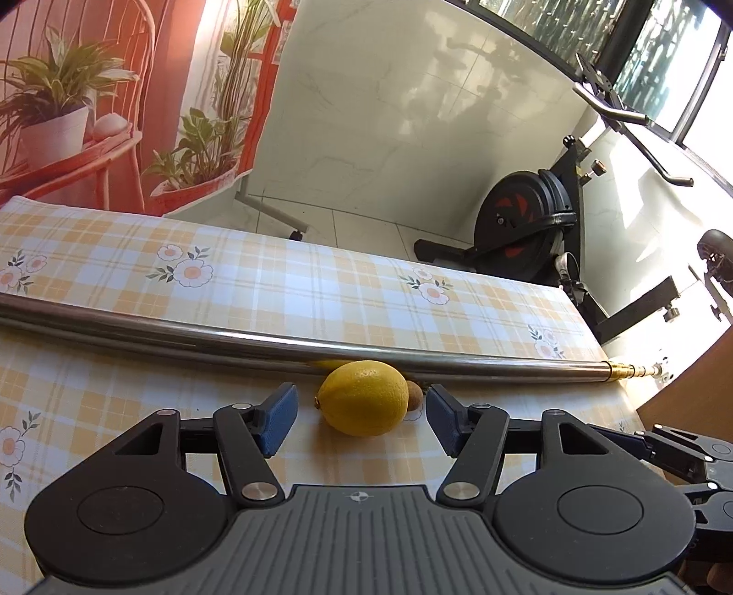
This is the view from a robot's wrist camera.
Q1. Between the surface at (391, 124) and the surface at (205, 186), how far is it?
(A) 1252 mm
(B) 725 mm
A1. (B)

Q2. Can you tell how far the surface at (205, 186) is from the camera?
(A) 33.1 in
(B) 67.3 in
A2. (A)

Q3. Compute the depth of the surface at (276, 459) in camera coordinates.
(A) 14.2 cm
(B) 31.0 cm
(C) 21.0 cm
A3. (C)

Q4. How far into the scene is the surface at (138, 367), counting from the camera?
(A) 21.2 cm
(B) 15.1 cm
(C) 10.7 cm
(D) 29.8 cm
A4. (A)

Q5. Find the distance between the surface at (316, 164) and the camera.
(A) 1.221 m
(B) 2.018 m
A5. (A)

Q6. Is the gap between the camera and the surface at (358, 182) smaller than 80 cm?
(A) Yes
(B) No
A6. (B)

